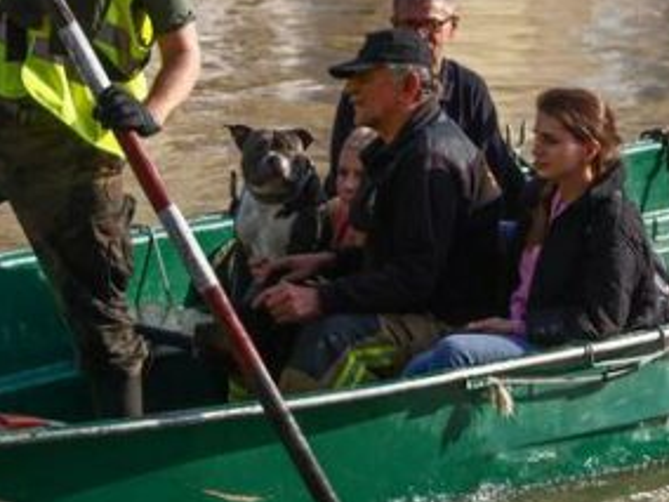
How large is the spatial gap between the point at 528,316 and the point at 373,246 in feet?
1.69

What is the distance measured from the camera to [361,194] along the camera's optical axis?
998 cm

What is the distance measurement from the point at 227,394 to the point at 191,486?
1.16 m

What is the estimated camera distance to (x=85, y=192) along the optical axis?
30.4 ft

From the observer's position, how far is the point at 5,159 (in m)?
9.20

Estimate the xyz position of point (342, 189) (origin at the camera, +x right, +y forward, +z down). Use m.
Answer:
(0.03, 10.13, -0.19)

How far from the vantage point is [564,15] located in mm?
21079

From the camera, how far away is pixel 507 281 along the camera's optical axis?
1013 cm

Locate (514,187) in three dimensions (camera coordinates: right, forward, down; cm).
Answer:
(59, 1077, -21)

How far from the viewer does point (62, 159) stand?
9213mm

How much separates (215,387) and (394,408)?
113cm

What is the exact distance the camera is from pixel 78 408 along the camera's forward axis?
1044 cm

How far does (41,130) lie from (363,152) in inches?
49.0

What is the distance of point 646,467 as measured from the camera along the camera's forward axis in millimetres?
10322

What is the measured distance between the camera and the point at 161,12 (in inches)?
362

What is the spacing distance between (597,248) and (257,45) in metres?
9.59

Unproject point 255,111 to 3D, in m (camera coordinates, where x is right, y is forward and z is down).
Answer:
(-0.41, 16.78, -0.72)
